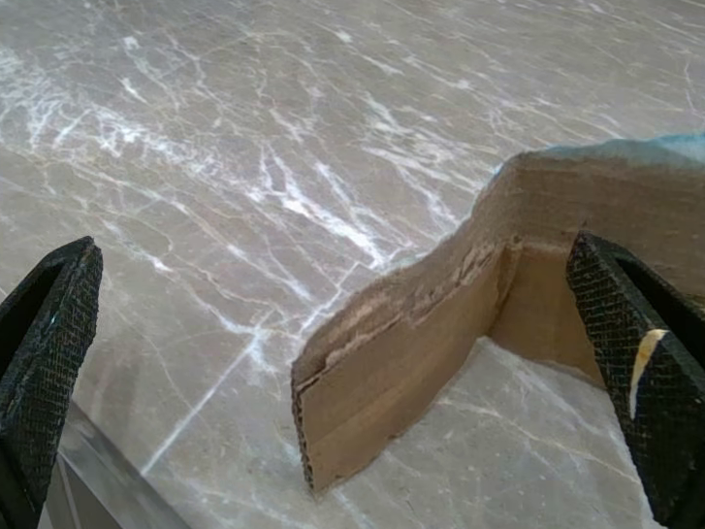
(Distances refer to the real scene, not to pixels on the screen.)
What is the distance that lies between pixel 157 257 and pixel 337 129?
3.85 inches

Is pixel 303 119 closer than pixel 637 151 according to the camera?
No

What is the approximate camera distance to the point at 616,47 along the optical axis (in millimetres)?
346

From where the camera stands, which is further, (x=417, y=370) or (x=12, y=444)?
(x=417, y=370)

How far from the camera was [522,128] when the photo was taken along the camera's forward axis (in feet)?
0.83

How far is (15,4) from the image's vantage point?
12.18 inches

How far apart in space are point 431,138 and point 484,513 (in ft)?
0.50

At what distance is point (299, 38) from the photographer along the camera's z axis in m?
0.31

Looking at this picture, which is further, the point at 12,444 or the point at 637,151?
the point at 637,151

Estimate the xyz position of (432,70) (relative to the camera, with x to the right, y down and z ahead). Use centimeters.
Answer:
(3.5, -8.9, 29.3)

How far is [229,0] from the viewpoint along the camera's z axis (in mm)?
346

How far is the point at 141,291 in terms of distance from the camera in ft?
0.50

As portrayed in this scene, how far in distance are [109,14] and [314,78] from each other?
4.92 inches

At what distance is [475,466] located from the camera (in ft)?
0.41

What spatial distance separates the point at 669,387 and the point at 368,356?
4.5 cm

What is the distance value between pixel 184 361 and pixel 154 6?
0.842ft

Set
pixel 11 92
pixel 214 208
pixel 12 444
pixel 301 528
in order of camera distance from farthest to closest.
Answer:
pixel 11 92 → pixel 214 208 → pixel 301 528 → pixel 12 444

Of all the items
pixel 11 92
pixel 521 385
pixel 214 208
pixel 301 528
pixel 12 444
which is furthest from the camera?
pixel 11 92

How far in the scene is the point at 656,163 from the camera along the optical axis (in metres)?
0.12

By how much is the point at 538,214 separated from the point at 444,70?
179 millimetres

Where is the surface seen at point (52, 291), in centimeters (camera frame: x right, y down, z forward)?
(-4.9, 0.4, 9.6)

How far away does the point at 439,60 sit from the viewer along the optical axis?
0.30 m

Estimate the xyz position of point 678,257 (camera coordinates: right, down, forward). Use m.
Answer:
(0.062, -0.001, 0.127)
